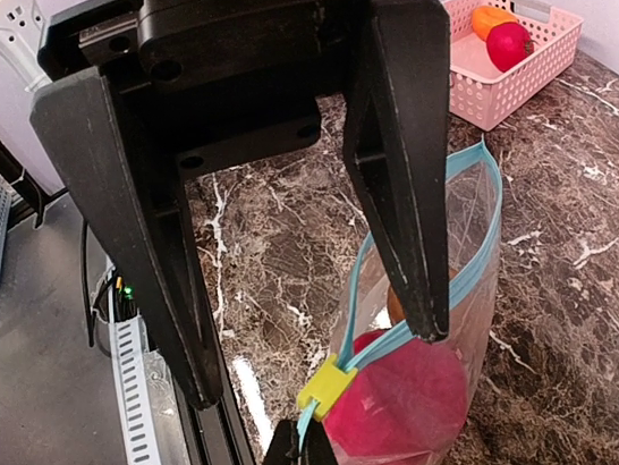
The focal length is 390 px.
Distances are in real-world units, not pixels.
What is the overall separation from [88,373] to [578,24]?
2.641ft

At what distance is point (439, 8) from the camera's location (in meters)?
0.073

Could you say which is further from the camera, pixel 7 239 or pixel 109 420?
pixel 7 239

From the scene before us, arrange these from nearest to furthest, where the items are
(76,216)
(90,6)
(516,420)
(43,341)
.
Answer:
(90,6) → (516,420) → (43,341) → (76,216)

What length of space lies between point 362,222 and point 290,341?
147mm

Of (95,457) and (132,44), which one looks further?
(95,457)

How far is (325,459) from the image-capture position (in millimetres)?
72

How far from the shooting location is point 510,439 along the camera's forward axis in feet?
0.807

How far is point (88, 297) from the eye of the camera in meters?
0.435

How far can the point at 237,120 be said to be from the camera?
0.118 m

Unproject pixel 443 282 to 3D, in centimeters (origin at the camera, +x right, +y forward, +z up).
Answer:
(2.9, 8.1, -1.1)

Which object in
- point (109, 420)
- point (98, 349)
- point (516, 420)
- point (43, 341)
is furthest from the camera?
point (43, 341)

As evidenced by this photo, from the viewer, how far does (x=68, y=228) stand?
544 millimetres

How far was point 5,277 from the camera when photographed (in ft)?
1.710

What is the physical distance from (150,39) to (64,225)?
609 millimetres

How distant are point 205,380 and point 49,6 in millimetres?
614

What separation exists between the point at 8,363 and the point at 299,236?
444 mm

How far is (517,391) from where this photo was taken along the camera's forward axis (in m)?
0.267

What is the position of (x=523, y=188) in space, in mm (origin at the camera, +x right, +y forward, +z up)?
(236, 384, 49)

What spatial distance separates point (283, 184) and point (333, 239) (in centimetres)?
11.3

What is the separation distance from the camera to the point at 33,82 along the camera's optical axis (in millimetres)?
300

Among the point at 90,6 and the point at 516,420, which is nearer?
the point at 90,6

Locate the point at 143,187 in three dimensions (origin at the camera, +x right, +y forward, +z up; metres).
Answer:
(-0.035, 0.078, 0.010)
